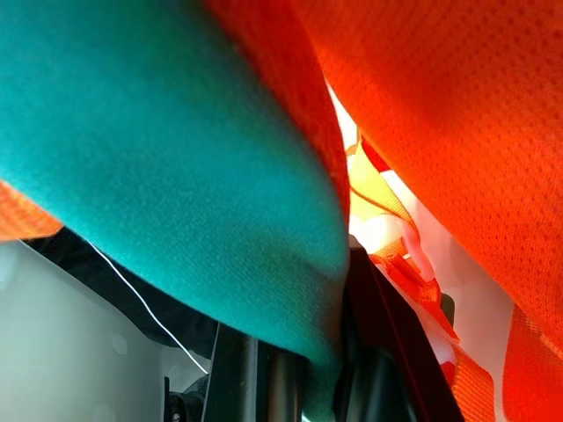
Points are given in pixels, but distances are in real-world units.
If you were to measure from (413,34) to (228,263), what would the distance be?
0.076 meters

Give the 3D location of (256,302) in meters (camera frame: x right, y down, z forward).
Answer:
(-0.003, 0.015, 0.057)

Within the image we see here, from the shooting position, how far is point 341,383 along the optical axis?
0.215 feet

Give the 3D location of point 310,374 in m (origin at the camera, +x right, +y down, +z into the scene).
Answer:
(0.006, 0.031, 0.065)

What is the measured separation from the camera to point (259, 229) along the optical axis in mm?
55

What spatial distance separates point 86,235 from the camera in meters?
0.052

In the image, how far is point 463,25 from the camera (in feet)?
0.260

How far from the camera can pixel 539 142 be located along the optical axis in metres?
0.083

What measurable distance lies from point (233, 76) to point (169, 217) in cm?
2.3

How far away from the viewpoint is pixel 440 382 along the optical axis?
0.057 m

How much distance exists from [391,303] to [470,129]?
5.6 cm

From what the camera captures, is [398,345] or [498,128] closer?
[398,345]

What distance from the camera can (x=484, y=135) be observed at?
3.54 inches

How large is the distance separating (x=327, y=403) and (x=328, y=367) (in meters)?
0.012

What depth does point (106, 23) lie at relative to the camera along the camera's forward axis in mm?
42

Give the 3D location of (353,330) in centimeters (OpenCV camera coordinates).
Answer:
(1.3, 2.1, 6.0)

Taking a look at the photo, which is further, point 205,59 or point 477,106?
point 477,106

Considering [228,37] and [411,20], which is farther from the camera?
[411,20]

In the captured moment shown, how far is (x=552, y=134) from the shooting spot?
0.080 metres
